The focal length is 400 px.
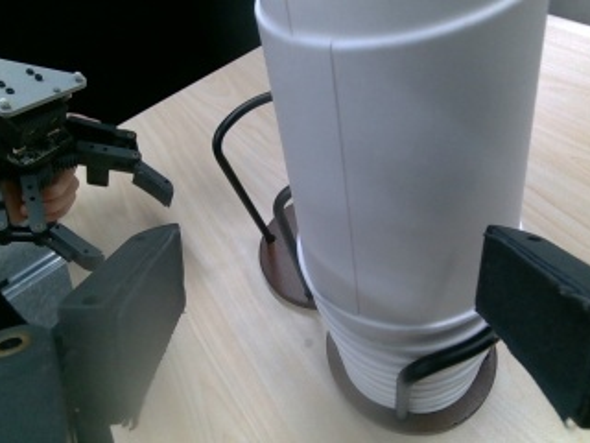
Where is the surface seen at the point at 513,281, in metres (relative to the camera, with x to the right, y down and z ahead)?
(0.046, 0.012, 0.083)

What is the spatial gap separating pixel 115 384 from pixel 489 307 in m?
0.080

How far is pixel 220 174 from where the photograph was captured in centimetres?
42.7

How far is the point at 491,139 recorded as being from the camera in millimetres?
104

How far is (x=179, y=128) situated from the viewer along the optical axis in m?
0.499

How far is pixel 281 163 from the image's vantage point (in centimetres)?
41.4

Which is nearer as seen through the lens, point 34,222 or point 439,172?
point 439,172

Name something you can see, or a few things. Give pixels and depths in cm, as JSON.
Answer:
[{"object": "top cup", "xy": [408, 157], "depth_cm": 10.3}]

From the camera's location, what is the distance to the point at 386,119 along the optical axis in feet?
0.316

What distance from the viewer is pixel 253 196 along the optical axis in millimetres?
395

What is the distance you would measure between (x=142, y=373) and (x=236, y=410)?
0.742ft

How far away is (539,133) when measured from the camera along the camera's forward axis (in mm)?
361

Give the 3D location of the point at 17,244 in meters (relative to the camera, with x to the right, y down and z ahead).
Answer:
(-1.000, 0.083, 1.432)

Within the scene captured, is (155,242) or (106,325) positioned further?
(155,242)

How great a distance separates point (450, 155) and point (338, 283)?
0.211 feet

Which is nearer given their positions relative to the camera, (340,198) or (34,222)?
(340,198)

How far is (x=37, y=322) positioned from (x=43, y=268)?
0.626ft

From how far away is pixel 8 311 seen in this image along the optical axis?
0.504 meters
